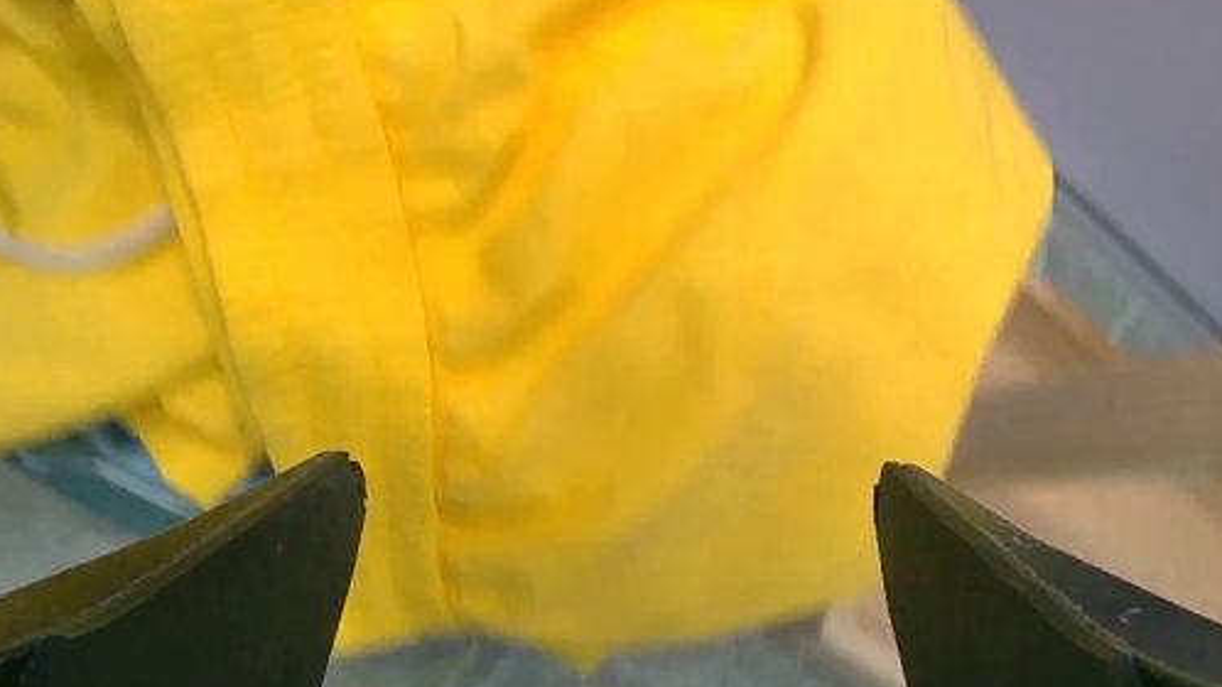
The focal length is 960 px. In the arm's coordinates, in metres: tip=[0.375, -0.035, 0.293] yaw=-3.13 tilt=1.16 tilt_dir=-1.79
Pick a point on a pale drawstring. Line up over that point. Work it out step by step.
Pale drawstring: at (106, 251)
Where the gripper would land: (443, 517)
Error right in the image ≈ -0.083 m
Error up in the image ≈ 0.063 m
Image right, in the arm's axes = (cos(yaw), sin(yaw)) = (cos(-3.13), sin(-3.13)) = (-1.000, -0.012)
Image up, in the arm's axes = (-sin(yaw), cos(yaw)) = (0.012, -1.000)
Move = error right * image right + error up * image up = -0.083 * (-1.000, -0.012) + 0.063 * (0.012, -1.000) = (0.084, -0.062) m
Target = tip + move = (0.375, -0.035) + (0.084, -0.062) = (0.459, -0.097) m
Length of the move = sqrt(0.084^2 + (-0.062)^2) = 0.104 m
Already lined up (within 0.02 m)? 0.104 >= 0.02, so no
